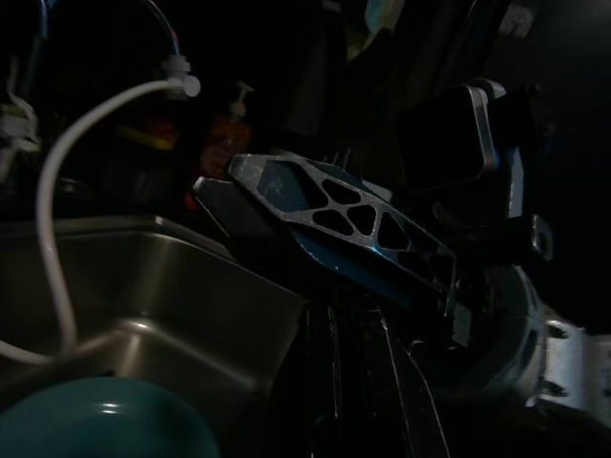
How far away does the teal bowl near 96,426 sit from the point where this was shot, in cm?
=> About 38 centimetres
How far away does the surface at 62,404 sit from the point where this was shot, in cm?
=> About 37 centimetres
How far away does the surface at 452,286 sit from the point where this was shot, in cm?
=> About 12 centimetres
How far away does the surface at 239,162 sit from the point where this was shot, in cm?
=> About 10 centimetres
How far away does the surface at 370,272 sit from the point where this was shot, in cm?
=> About 11 centimetres
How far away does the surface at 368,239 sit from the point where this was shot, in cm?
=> About 10 centimetres
